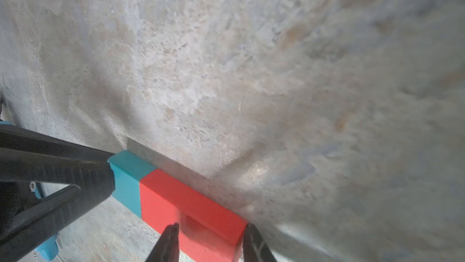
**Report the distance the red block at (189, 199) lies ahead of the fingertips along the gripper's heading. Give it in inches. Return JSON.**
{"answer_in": 0.5}

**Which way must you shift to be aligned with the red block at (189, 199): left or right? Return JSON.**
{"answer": "left"}

